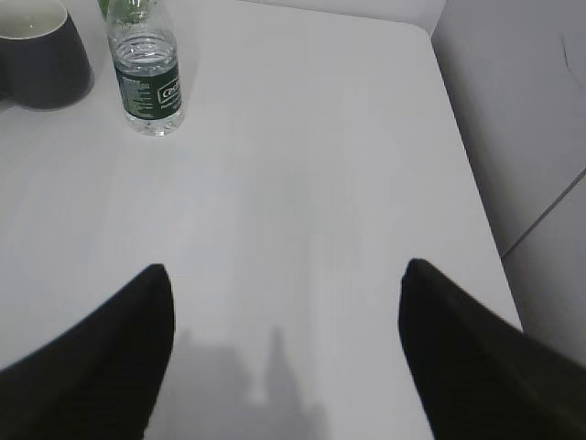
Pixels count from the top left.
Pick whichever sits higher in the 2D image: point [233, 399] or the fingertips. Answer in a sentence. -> In the 2D image, the fingertips appear higher than point [233, 399].
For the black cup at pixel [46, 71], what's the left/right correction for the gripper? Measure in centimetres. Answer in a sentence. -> Taken left-right from the claw, the black cup at pixel [46, 71] is located 23 centimetres to the left.
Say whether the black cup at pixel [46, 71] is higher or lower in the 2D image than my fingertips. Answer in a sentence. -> The black cup at pixel [46, 71] is higher in the 2D image.
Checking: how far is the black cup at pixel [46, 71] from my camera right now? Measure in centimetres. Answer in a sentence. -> From the lens, the black cup at pixel [46, 71] is about 44 centimetres away.
